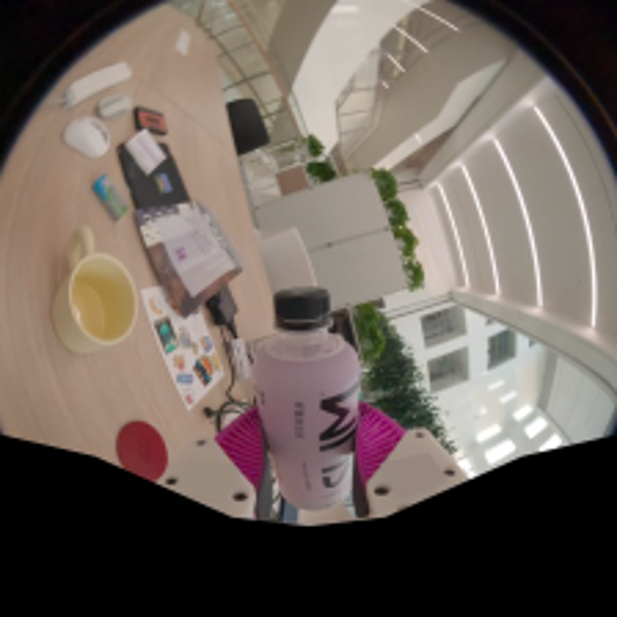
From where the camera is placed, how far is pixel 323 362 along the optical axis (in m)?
0.098

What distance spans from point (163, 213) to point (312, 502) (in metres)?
0.500

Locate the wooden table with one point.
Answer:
(84, 207)

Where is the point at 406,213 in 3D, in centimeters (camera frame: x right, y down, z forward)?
(122.8, -119.6, 273.7)

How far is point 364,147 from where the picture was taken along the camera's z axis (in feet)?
16.042

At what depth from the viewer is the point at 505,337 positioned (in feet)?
15.706

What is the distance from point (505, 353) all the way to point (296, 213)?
20.409ft

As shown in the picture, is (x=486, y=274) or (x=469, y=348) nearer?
(x=486, y=274)

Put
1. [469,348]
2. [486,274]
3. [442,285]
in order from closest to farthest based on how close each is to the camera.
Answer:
[486,274]
[469,348]
[442,285]

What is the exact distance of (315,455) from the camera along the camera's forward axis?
10.5 cm

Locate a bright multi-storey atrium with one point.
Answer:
[510,194]

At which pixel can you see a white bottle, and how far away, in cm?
(304, 400), 9.6 cm

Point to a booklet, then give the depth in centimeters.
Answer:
(188, 263), 42.5 centimeters

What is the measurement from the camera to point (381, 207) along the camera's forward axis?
2654mm

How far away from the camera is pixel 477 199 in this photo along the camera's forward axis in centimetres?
459.3

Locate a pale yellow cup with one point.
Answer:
(100, 304)

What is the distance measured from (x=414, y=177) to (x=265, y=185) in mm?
5856

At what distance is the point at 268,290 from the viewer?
945mm

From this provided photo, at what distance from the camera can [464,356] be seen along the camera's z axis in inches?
229.09

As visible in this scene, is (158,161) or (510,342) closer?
(158,161)

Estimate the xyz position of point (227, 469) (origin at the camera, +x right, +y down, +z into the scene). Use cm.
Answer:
(-3.2, 6.3, 7.3)

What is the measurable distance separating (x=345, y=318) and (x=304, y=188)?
1775 millimetres
